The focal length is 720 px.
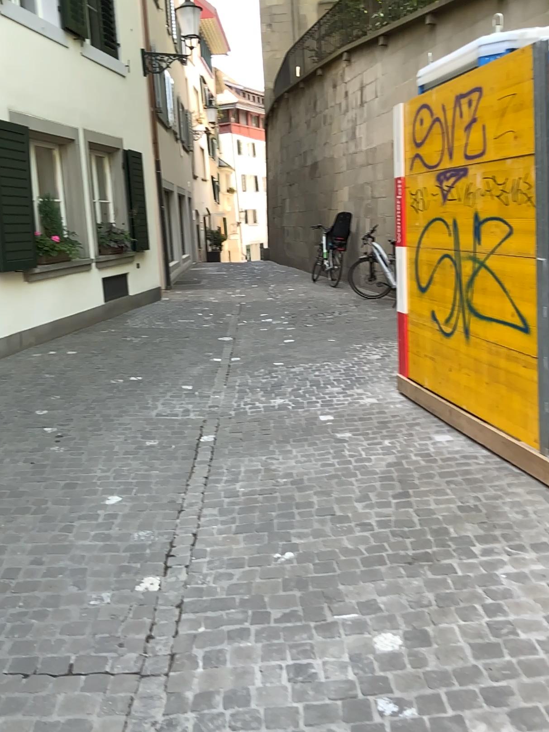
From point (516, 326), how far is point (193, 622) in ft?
7.49

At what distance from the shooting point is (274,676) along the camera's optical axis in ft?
7.76

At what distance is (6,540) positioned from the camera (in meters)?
3.39

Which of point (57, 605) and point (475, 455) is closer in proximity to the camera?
point (57, 605)

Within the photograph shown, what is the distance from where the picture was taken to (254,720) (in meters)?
2.17

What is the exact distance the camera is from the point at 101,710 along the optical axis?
226 centimetres

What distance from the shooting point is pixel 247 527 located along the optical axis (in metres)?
3.50

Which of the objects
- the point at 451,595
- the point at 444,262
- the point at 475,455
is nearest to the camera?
the point at 451,595

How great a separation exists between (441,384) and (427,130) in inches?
64.9

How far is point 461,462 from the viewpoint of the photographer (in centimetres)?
409

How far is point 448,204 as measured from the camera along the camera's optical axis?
4.51 metres

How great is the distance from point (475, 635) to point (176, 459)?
2.44 metres

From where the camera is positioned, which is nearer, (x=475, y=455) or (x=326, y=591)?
(x=326, y=591)

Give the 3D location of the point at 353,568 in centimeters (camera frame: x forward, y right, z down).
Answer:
(302, 33, 84)

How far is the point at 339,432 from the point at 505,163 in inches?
79.7

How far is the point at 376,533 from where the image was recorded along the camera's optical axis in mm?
3309

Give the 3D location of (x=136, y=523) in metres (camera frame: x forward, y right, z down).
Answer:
(3.58, -0.69, 0.78)

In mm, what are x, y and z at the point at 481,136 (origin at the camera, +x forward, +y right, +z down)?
(3899, 1121, -1238)

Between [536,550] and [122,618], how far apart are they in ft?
5.59

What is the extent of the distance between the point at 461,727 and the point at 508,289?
2397 mm

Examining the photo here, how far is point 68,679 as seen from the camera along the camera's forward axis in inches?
94.8

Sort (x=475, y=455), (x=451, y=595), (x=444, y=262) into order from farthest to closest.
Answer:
(x=444, y=262) > (x=475, y=455) > (x=451, y=595)
